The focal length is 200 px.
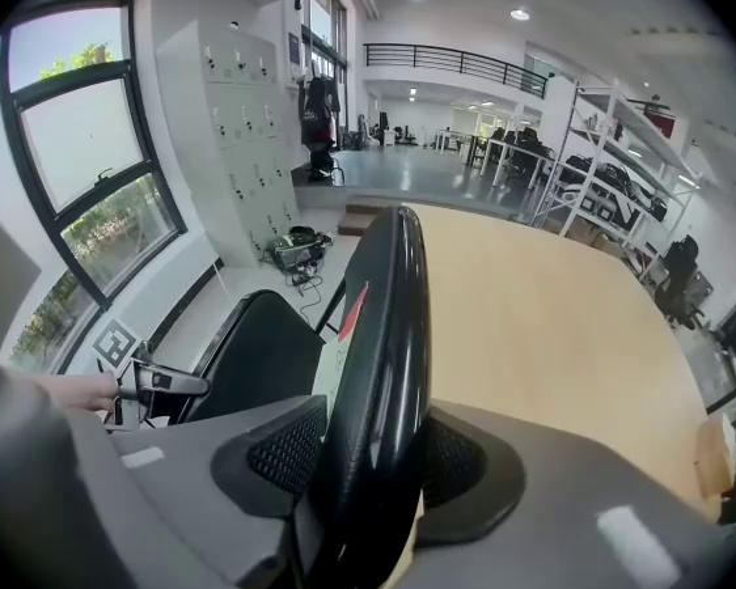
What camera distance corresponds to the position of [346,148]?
163.19 inches

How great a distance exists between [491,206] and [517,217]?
1.067 ft

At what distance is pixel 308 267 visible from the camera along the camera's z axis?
1483 mm

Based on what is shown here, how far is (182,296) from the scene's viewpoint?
1207mm

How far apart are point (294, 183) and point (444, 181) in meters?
2.010

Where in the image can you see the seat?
(262,350)

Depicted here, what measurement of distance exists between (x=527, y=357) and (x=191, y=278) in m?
1.970

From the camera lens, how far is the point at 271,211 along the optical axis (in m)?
1.571

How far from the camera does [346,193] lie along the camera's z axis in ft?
7.074

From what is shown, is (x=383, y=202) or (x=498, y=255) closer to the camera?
(x=498, y=255)

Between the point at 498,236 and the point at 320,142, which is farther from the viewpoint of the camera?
the point at 320,142

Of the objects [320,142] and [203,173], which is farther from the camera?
[320,142]

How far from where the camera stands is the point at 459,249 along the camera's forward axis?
428 millimetres

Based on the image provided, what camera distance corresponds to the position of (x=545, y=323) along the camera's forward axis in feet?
0.932

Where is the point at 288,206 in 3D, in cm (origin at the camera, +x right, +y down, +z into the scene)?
(-79.1, -89.0, 181.6)

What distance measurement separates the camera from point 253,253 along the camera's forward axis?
1.451m

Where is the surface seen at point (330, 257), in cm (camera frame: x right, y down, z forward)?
(-31.8, -31.8, 165.3)

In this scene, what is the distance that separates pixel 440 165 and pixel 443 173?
2.003 feet
